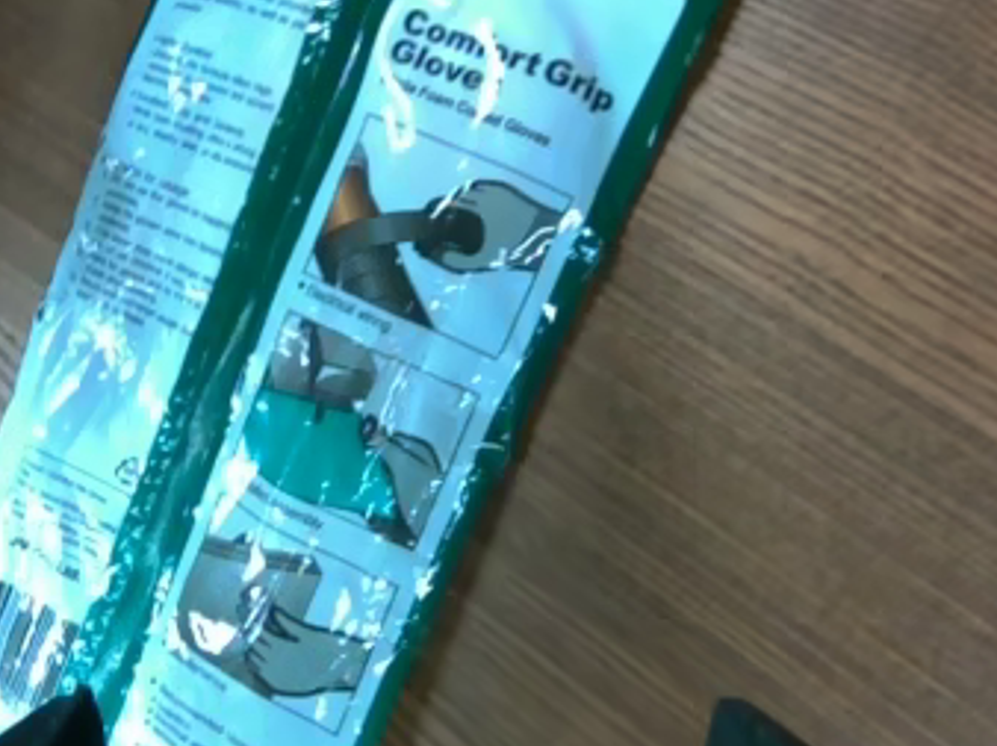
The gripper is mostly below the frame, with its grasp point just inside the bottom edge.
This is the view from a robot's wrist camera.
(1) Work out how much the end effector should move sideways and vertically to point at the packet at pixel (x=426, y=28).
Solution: right: 0.5 centimeters, then up: 5.7 centimeters
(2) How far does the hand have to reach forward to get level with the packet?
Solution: 15.5 centimeters
